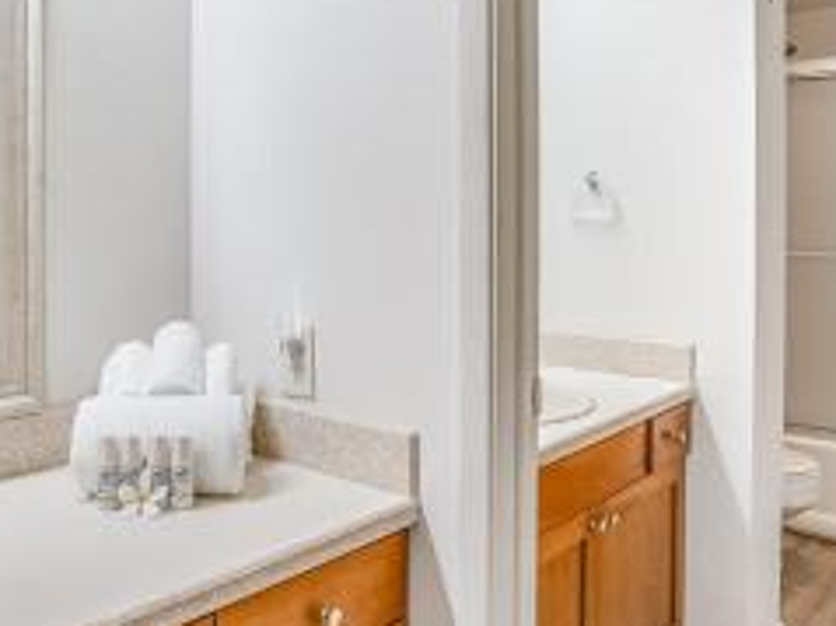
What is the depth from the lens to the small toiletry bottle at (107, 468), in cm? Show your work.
Edge pixels: (108, 437), (107, 509)
Physical size across the line of sight ≈ 10.5 cm
Apparent size = √((108 − 107)² + (509 − 437)²) = 72 px
Focal length ≈ 830 px
Depth = focal length × physical size ÷ apparent size = 830 × 10.5 ÷ 72 = 121.0 cm
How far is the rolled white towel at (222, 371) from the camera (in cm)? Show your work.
Edge pixels: (222, 341), (222, 395)
Physical size across the line of sight ≈ 8.3 cm
Apparent size = 395 − 341 = 54 px
Depth = focal length × physical size ÷ apparent size = 830 × 8.3 ÷ 54 = 127.6 cm
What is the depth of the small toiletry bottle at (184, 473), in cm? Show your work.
Edge pixels: (181, 437), (183, 509)
Physical size across the line of sight ≈ 10.3 cm
Apparent size = √((183 − 181)² + (509 − 437)²) = 72 px
Depth = focal length × physical size ÷ apparent size = 830 × 10.3 ÷ 72 = 118.7 cm
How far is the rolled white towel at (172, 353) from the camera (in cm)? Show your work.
Edge pixels: (175, 321), (175, 394)
Physical size across the line of sight ≈ 11.3 cm
Apparent size = 394 − 321 = 73 px
Depth = focal length × physical size ÷ apparent size = 830 × 11.3 ÷ 73 = 128.5 cm
